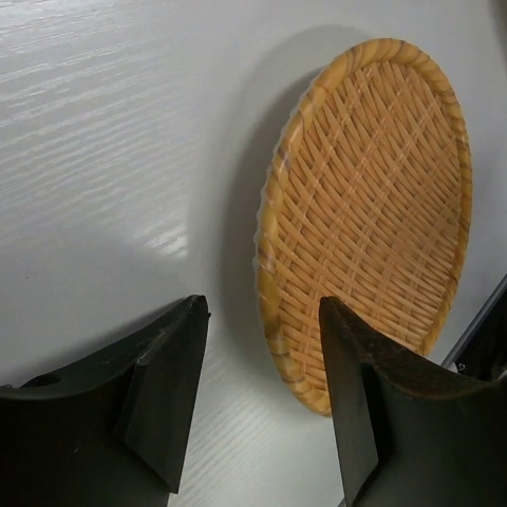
Input: The round woven bamboo plate at <378, 201>, relative to the gripper: left side or right side? Use a full sentence.
Output: Relative to my fingers, the round woven bamboo plate at <378, 201> is on my right.
Input: Advance the TCP 5 cm along its approach direction: would it remain short of the round woven bamboo plate at <378, 201>? Return a boolean.
Output: true
